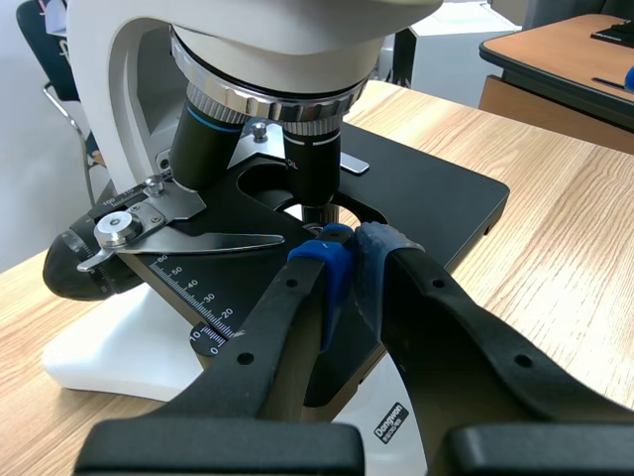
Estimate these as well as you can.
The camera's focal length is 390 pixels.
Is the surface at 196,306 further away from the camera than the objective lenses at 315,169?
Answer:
No.
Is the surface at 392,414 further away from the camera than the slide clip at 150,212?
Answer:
Yes.
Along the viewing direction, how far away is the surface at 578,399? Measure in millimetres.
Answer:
Close to 60 millimetres.
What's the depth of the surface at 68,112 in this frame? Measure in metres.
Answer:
1.002 metres or so.
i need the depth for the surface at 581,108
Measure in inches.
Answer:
Looks like 32.4 inches.
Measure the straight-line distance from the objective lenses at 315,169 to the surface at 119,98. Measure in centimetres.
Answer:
roughly 9.5 centimetres
